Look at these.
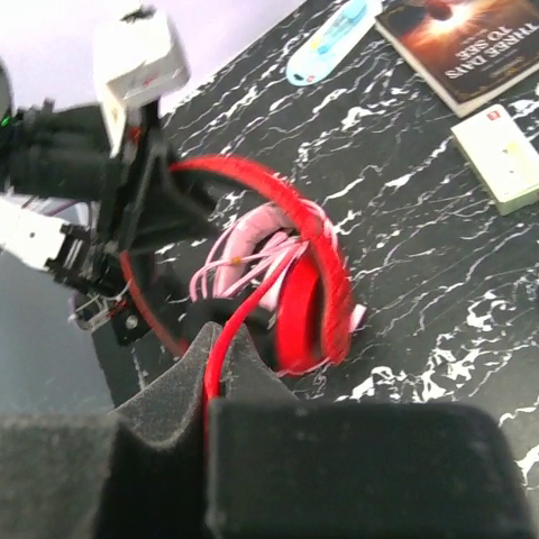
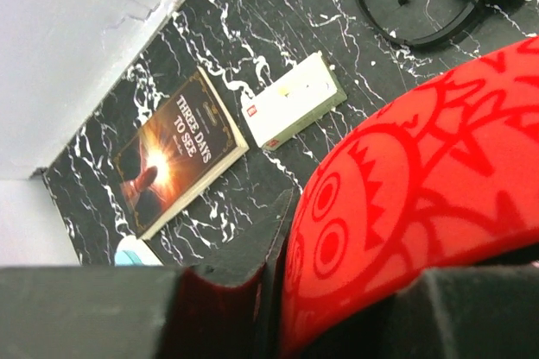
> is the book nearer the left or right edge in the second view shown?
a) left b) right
a)
